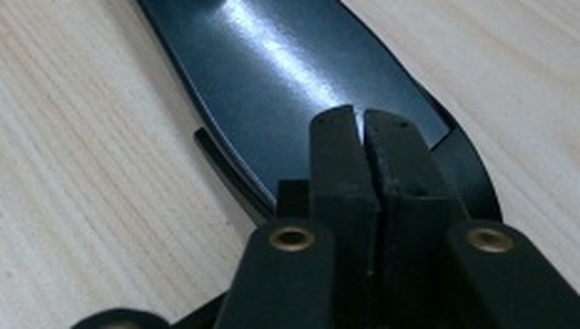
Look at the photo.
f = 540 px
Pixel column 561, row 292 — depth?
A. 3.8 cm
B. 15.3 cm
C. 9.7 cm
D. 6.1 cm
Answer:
D
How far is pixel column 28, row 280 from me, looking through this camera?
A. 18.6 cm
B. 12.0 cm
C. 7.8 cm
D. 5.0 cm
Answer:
B
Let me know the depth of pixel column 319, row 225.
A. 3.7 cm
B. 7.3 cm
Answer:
B
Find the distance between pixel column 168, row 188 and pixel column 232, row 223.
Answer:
1.8 cm
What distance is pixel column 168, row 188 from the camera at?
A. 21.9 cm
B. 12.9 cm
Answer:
B
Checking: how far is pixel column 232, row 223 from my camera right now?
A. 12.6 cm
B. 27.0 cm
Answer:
A
